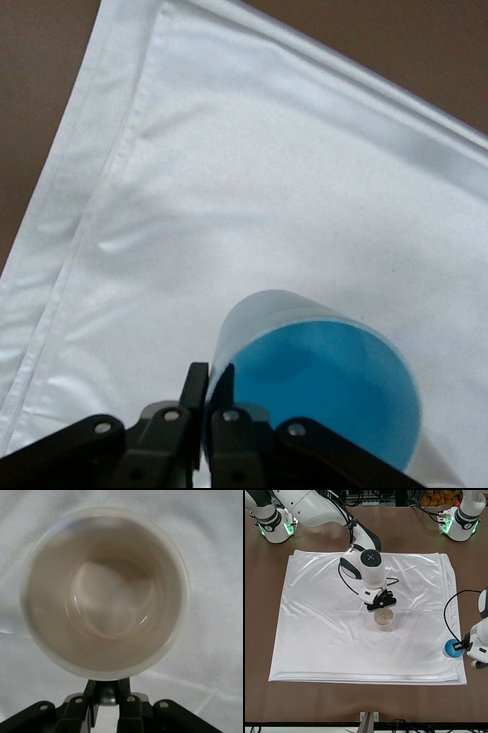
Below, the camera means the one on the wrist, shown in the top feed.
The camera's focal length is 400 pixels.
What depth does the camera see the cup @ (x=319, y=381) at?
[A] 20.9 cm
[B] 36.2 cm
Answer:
[A] 20.9 cm
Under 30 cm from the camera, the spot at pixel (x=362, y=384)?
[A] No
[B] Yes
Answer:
[B] Yes
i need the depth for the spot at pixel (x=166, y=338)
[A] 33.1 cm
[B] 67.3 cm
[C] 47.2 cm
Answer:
[A] 33.1 cm
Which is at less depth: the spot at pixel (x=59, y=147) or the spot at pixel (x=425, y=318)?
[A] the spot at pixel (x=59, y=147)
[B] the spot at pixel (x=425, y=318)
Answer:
[A] the spot at pixel (x=59, y=147)
